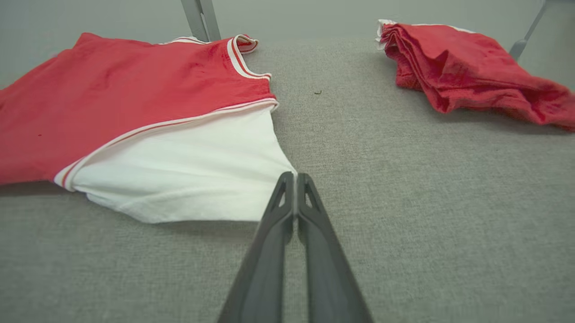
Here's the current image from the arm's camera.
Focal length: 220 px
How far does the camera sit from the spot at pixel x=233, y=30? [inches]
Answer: About 24.6 in
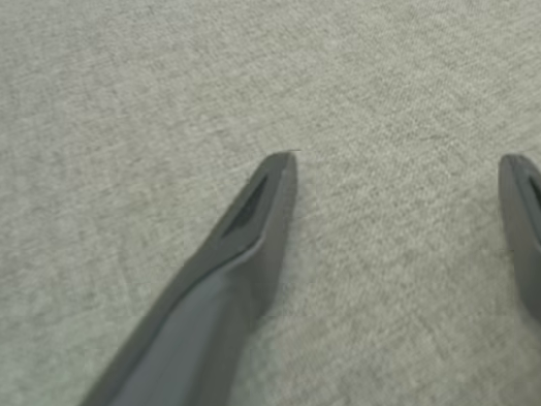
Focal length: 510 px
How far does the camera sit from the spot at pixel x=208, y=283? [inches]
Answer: About 3.1 in
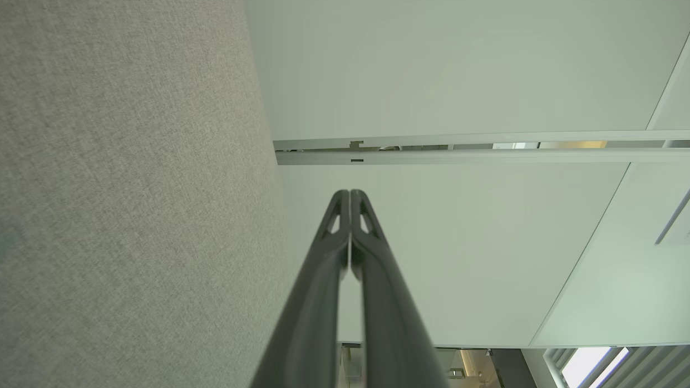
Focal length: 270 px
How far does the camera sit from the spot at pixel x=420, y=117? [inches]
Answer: About 27.1 in
